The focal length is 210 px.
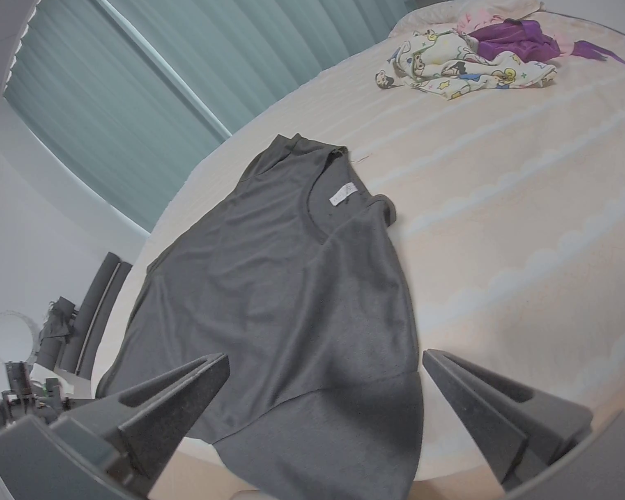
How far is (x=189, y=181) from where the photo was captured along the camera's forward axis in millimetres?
1108

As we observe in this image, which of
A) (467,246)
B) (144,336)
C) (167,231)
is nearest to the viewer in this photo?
(467,246)

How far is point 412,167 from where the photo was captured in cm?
20.4

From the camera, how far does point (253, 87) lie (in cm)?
125.6

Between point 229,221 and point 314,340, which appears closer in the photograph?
point 314,340

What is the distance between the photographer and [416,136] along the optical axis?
0.228 m

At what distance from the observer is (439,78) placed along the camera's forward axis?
0.835 feet

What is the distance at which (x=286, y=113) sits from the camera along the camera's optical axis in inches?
27.43

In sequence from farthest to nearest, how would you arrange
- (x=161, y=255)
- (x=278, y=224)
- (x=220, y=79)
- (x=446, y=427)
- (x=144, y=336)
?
1. (x=220, y=79)
2. (x=161, y=255)
3. (x=144, y=336)
4. (x=278, y=224)
5. (x=446, y=427)

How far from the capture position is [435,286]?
0.129 m

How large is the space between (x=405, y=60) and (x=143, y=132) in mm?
2004

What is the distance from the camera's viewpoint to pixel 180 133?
1.431 meters

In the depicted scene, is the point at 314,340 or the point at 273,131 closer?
the point at 314,340

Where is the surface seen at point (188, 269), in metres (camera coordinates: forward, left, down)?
(0.358, 0.227, 0.036)

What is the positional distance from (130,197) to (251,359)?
2553mm

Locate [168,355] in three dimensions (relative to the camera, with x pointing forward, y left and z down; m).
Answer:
(0.246, 0.201, 0.146)

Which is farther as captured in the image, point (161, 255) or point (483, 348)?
point (161, 255)

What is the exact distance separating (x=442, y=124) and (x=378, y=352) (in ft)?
0.875

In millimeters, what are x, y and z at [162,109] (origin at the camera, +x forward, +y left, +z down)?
(1258, 1165, -1075)

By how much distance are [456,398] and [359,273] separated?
104 millimetres

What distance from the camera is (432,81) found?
0.264m

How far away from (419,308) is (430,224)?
7.1 cm

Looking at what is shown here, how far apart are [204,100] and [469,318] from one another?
1.862 m
